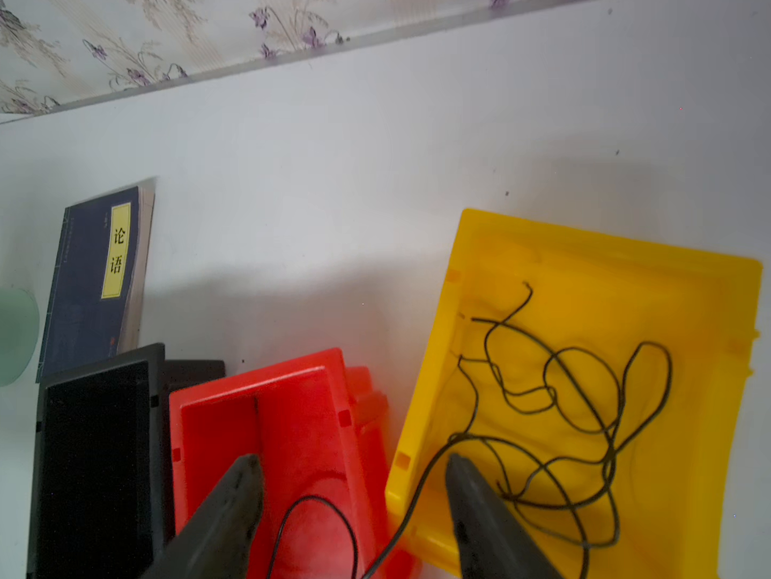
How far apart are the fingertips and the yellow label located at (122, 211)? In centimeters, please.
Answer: Roughly 38.0 cm.
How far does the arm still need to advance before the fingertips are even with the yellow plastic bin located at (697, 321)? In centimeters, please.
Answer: Roughly 7.5 cm ahead of the tips.
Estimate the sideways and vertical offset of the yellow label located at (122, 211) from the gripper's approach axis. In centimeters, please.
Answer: You'd move 23.6 cm left and 2.8 cm down.
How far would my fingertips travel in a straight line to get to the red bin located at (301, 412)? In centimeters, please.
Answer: I'd put it at 18.8 cm.
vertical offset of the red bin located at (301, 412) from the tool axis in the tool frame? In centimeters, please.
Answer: It's 12.4 cm down.
